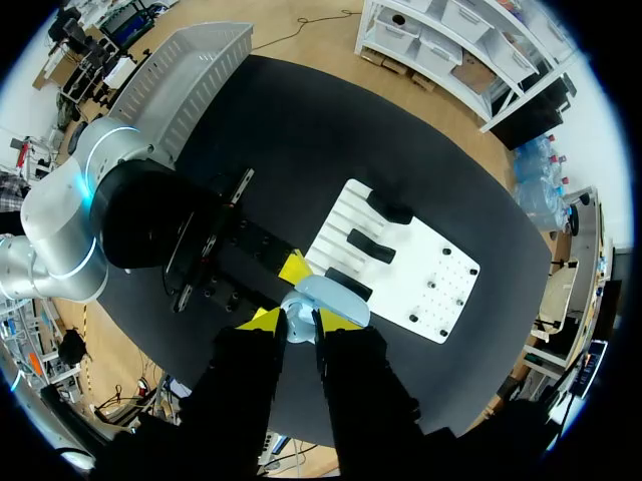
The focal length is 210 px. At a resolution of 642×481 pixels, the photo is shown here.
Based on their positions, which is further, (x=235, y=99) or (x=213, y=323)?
(x=235, y=99)

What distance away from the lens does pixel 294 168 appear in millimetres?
312

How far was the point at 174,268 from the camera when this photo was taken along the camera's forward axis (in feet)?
0.470

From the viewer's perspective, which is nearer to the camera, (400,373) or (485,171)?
(400,373)

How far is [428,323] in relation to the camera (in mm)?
290

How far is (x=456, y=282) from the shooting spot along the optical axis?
0.967 ft

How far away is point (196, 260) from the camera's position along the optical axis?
0.144 metres

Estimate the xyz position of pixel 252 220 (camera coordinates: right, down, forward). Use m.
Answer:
(-0.082, -0.019, 0.307)

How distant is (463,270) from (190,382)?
1.816 ft

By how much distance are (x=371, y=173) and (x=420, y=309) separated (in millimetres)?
231

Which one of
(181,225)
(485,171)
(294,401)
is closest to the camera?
(181,225)

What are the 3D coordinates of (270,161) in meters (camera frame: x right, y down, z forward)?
(-0.058, -0.112, 0.313)

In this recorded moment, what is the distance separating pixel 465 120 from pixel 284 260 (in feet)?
5.866

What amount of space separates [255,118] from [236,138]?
48 mm

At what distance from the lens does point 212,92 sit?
0.309m

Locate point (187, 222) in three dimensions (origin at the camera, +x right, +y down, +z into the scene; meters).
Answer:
(-0.093, -0.008, 0.144)

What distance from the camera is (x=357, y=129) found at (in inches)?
12.44

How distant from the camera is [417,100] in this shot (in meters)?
1.117

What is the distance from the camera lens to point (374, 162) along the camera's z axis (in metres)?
0.313

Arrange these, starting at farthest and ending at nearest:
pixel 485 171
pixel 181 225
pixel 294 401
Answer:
pixel 485 171 → pixel 294 401 → pixel 181 225

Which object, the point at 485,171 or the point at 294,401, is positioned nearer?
the point at 294,401

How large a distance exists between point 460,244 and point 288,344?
338mm

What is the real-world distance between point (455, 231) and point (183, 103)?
50.8 centimetres
